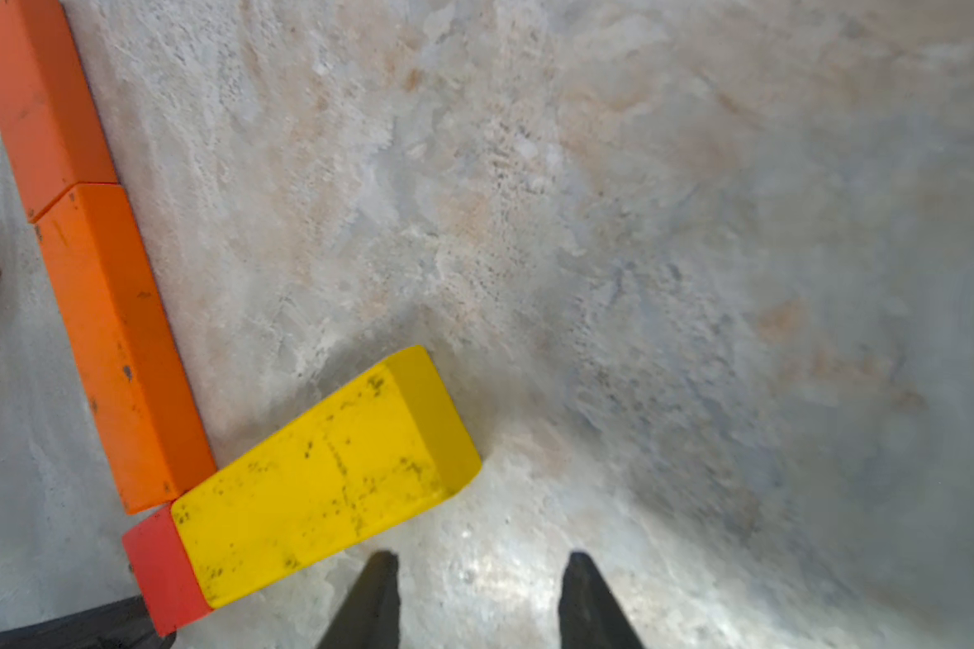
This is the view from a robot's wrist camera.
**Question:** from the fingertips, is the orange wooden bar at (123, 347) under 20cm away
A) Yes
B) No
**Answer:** A)

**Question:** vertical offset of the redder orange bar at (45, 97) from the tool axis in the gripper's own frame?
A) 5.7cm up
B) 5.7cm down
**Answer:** A)

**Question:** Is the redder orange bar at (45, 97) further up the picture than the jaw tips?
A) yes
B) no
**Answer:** A)

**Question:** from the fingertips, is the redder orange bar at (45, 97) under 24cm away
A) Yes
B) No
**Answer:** A)

